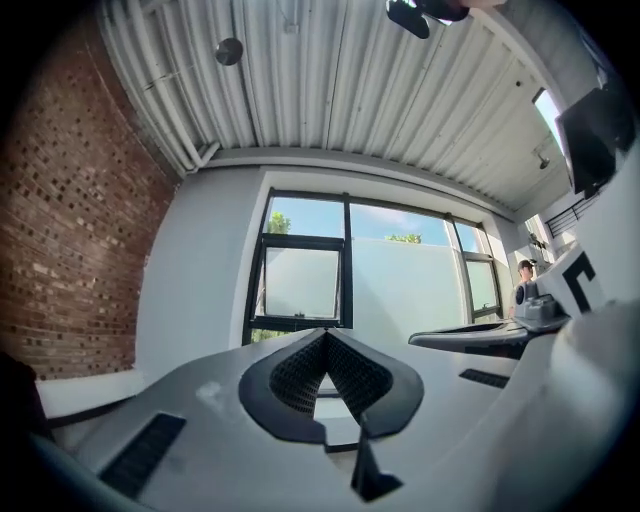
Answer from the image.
<question>Is the spot at pixel <373, 210> farther from the camera than the spot at pixel <309, 318>, or is it the other way around?
A: the spot at pixel <309, 318>
B: the spot at pixel <373, 210></question>
<answer>B: the spot at pixel <373, 210></answer>
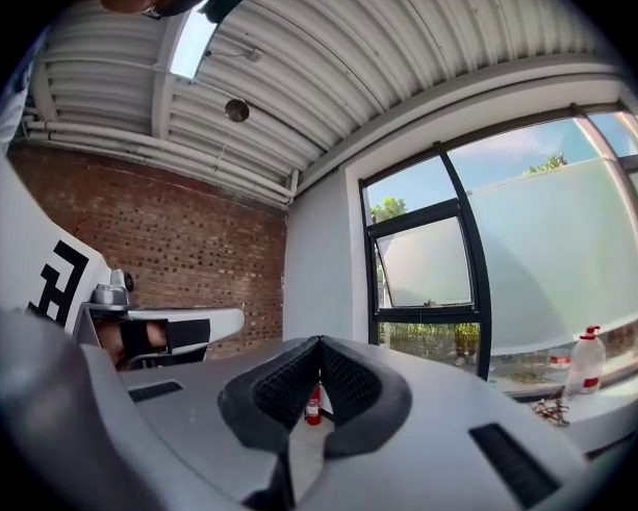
<question>Is the spot at pixel <301, 181> farther from the camera than the spot at pixel <400, 125>, or is it the other way around?
A: the spot at pixel <400, 125>
B: the spot at pixel <301, 181></question>
<answer>B: the spot at pixel <301, 181></answer>
